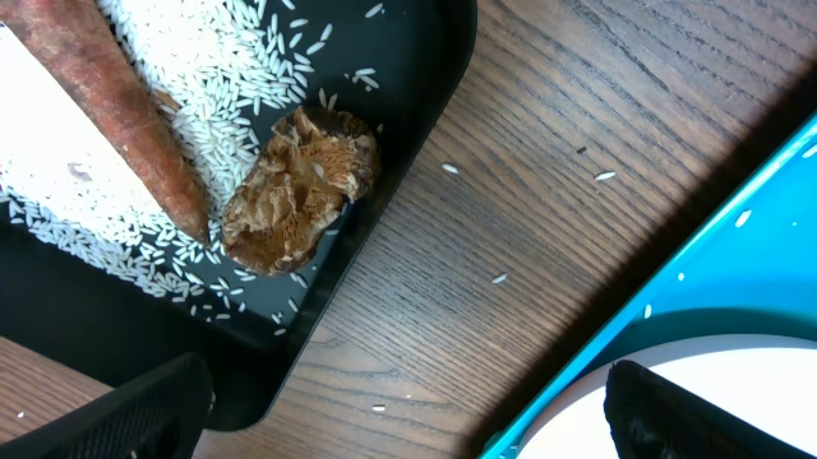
Which direction must the sausage at (60, 29) be moved, horizontally, to be centred in the photograph?

right

The sausage at (60, 29) won't move. To reach it, does the black tray at (81, 316) go up or down in the image?

up

Which way must the black tray at (81, 316) move, left or right in the image, to line up with the gripper?

right

